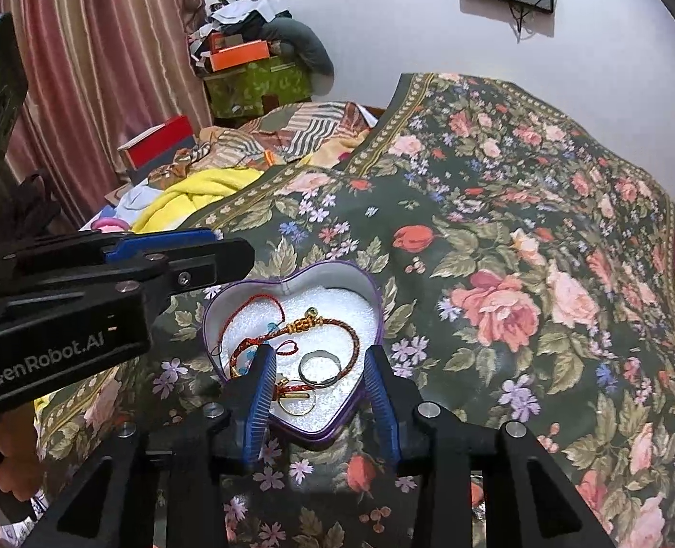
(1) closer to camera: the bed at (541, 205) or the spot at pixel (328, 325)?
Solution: The spot at pixel (328, 325).
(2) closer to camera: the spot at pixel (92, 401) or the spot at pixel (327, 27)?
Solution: The spot at pixel (92, 401).
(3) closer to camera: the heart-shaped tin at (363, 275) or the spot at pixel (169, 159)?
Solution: The heart-shaped tin at (363, 275).
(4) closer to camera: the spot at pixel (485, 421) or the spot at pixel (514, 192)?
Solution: The spot at pixel (485, 421).
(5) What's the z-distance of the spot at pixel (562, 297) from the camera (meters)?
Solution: 0.168m.
